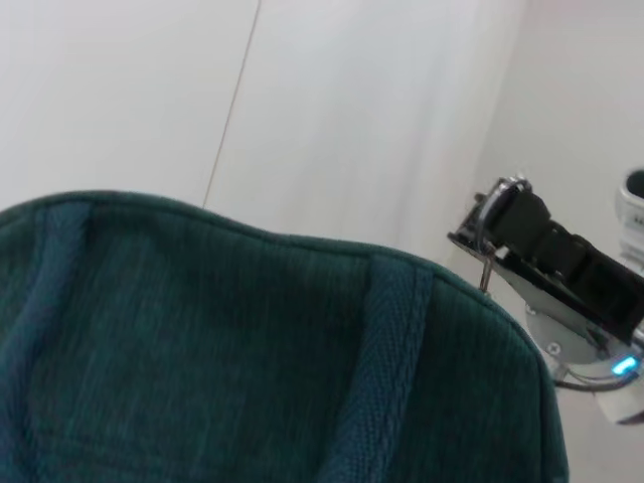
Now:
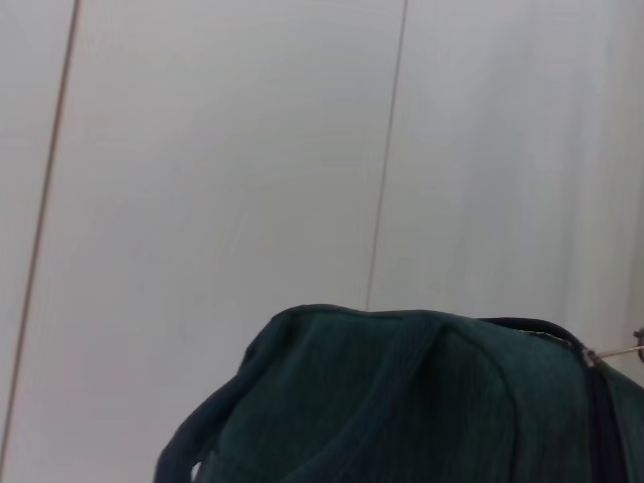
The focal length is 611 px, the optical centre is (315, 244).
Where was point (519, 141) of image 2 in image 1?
[377, 93]
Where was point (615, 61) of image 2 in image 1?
[478, 38]
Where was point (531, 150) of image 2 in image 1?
[387, 104]
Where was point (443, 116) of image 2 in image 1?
[307, 47]
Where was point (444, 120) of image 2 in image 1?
[308, 52]
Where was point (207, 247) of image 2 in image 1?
[21, 124]
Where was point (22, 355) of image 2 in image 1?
out of view
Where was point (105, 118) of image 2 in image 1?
out of view
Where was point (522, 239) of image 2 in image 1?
[364, 189]
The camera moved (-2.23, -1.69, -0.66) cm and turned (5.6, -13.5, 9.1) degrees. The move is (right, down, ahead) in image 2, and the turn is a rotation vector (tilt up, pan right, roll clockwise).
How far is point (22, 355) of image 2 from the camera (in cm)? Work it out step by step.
Match in image 1: out of view, so can't triangulate
Estimated depth ≈ 39.4 cm
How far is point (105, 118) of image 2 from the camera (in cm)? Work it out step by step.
Match in image 1: out of view, so can't triangulate
Estimated depth ≈ 42.2 cm
